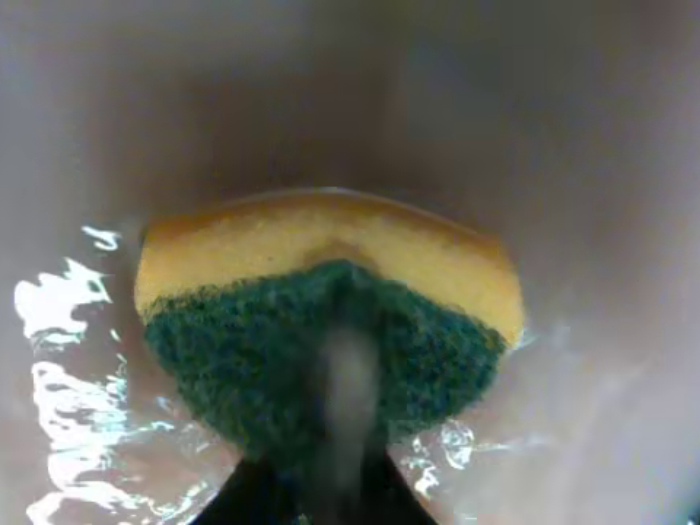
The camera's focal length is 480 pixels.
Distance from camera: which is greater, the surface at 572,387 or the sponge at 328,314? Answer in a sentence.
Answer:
Between the surface at 572,387 and the sponge at 328,314, the one lying at greater depth is the surface at 572,387.
